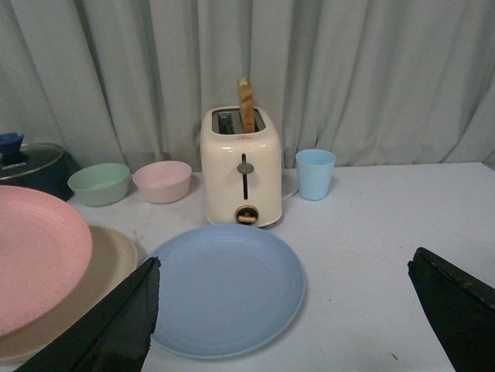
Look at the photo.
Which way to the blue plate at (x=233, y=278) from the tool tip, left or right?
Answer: Left.
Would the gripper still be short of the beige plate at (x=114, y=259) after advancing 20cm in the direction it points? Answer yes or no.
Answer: Yes.
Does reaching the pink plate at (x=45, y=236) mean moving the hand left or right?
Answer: Left.
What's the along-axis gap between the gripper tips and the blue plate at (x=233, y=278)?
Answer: 24.1cm.
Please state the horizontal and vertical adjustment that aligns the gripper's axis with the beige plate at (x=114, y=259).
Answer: Left by 21.7cm, then down by 26.2cm.
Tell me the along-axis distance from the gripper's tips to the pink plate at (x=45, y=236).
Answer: 25.0cm.
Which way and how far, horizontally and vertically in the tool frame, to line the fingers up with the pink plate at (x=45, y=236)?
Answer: Left by 28.4cm, then down by 19.3cm.
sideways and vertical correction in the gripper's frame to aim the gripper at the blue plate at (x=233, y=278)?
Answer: Left by 3.0cm, then down by 26.0cm.
